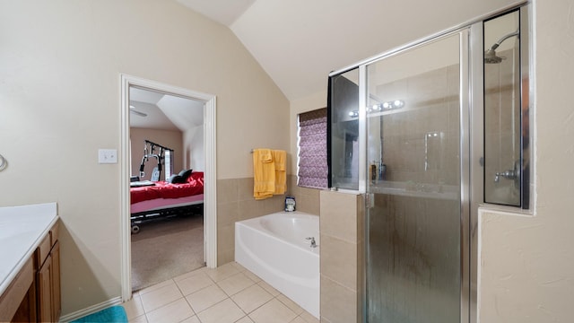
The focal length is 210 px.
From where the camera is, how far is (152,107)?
17.7 ft

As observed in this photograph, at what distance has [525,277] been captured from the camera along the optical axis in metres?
0.63

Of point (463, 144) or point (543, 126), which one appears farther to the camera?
point (463, 144)

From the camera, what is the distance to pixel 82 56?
156 cm

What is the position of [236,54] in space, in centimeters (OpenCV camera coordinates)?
(-61, -129, 248)

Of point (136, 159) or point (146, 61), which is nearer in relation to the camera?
point (146, 61)

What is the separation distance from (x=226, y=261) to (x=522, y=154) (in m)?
2.56

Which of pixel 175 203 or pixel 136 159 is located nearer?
pixel 175 203

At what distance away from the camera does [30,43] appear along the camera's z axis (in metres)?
1.40

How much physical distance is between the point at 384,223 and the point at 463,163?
54 cm

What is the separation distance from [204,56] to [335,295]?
2.52 m

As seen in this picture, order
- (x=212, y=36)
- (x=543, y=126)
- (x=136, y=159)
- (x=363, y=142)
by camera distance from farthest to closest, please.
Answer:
(x=136, y=159) → (x=212, y=36) → (x=363, y=142) → (x=543, y=126)

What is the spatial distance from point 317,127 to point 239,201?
1.38 metres

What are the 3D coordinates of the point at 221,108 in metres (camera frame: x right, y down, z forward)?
(-0.74, -0.61, 2.34)

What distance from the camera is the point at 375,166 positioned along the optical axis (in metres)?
1.31

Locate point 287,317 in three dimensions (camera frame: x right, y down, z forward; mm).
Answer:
(3, 1199, 1581)

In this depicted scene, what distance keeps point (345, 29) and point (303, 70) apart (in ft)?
2.35

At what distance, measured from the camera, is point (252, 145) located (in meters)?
2.65

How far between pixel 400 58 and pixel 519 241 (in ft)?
3.38

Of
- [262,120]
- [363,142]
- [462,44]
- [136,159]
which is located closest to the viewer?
[462,44]

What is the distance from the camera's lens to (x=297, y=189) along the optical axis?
304 centimetres

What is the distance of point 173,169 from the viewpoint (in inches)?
260

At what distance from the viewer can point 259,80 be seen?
2719 mm
